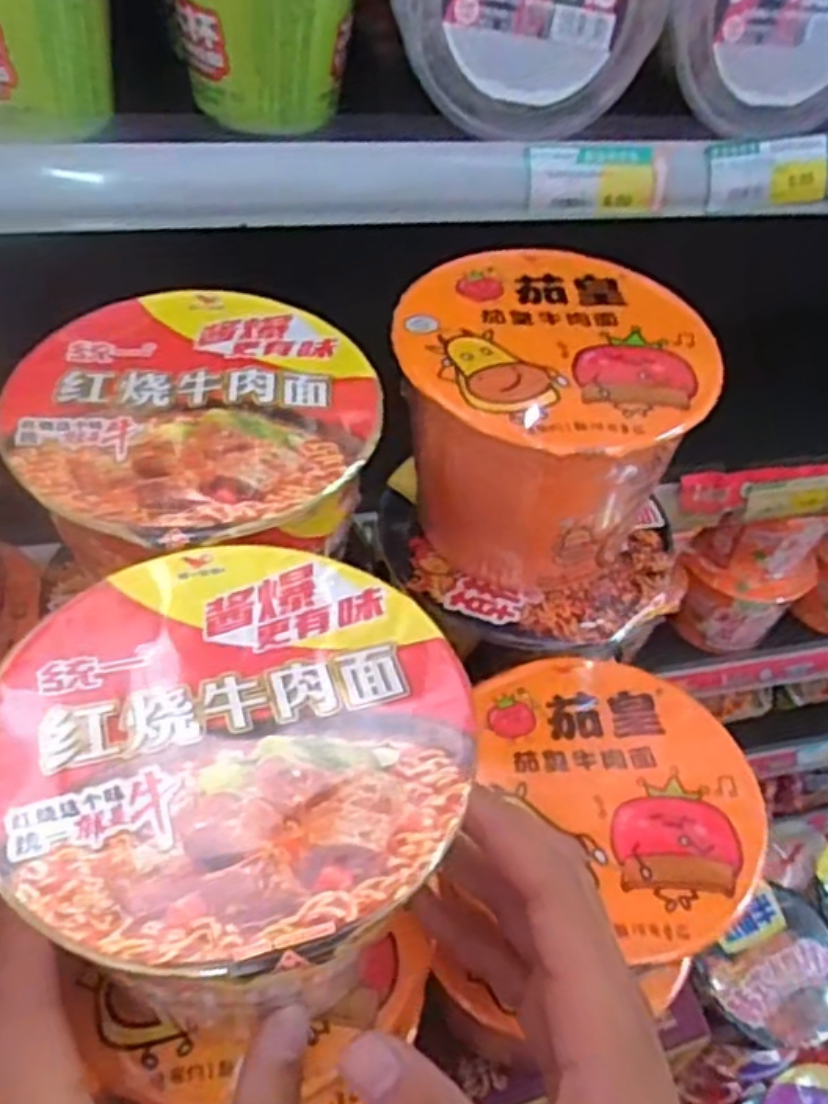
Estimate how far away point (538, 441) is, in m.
0.357
